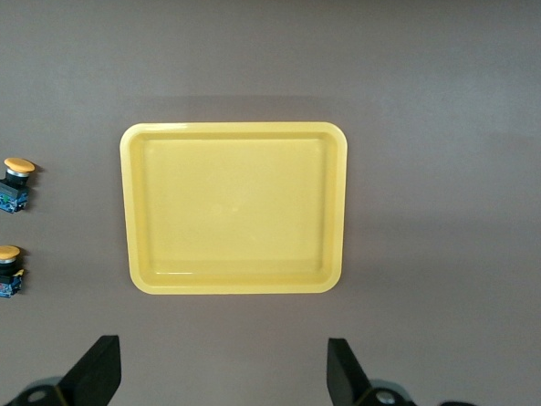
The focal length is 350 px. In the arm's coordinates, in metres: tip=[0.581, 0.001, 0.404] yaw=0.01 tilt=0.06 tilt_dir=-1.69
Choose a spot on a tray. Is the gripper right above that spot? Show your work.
Tray: pixel (234, 204)
Going straight down, the gripper lands at: (243, 210)
Error right in the picture ≈ -0.016 m
Error up in the picture ≈ 0.010 m
Picture right, in the arm's axes = (cos(yaw), sin(yaw)) = (cos(0.01), sin(0.01)) = (1.000, 0.010)
Picture up, in the arm's axes = (-sin(yaw), cos(yaw)) = (-0.010, 1.000)
Move = error right × picture right + error up × picture up = -0.016 × (1.000, 0.010) + 0.010 × (-0.010, 1.000) = (-0.016, 0.010) m
Target = tip + move = (0.581, 0.001) + (-0.016, 0.010) = (0.565, 0.011) m
Length of the move = √((-0.016)² + 0.010²) = 0.019 m
Lined up (within 0.02 m)? 0.019 < 0.02, so yes
